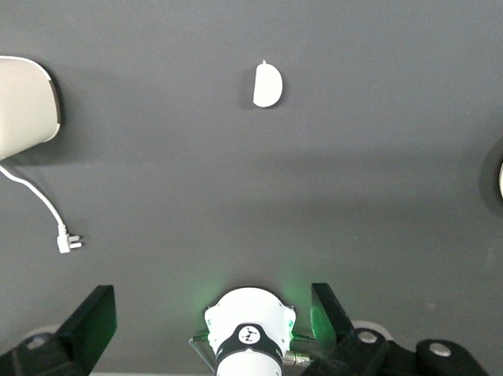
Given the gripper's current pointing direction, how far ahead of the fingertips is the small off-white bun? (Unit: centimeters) 36.0 centimetres
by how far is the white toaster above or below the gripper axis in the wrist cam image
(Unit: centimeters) 13.1 centimetres up
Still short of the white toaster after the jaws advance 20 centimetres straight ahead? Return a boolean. True
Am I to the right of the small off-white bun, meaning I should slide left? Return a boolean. False
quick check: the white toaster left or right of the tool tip Left
